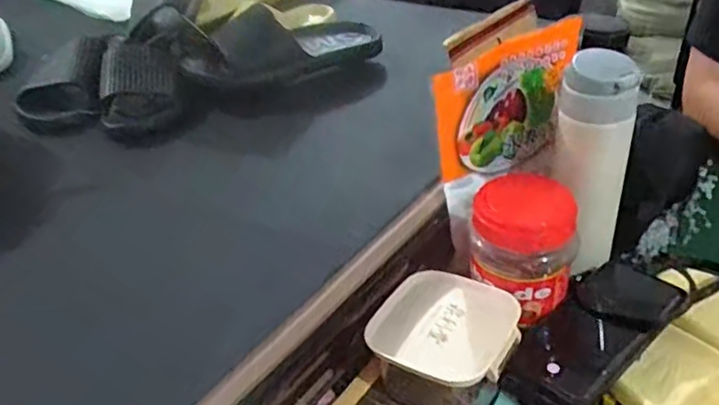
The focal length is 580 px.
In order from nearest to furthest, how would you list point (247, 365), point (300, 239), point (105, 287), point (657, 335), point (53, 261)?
1. point (247, 365)
2. point (657, 335)
3. point (53, 261)
4. point (105, 287)
5. point (300, 239)

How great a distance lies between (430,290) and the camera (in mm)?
522

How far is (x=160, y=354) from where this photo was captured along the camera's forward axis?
74.6 centimetres

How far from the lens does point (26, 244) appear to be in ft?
1.819

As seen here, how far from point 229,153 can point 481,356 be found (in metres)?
0.446

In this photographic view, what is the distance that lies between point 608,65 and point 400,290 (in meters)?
0.257

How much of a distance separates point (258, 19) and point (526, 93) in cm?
38.3

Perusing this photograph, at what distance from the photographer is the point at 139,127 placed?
0.713m

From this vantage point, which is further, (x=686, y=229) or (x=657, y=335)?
(x=686, y=229)

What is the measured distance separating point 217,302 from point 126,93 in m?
0.289

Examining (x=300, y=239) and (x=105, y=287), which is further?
(x=300, y=239)

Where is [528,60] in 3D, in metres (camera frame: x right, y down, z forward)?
(0.159, -0.133, 0.546)

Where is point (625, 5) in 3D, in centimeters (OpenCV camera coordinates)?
(103.4, -76.4, 226.0)

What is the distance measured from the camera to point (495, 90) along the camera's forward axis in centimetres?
53.5

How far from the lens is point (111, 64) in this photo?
29.17 inches

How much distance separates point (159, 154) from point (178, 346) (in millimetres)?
249

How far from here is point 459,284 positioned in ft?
1.725

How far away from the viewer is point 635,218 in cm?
57.5

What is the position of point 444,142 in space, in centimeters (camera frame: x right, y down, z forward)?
(7.7, -5.5, 53.1)

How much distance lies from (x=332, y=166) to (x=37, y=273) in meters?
0.383

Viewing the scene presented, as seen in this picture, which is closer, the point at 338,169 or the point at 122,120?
the point at 122,120

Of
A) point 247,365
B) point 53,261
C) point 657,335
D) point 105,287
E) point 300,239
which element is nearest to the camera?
point 247,365

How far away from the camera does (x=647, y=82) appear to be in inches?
92.94
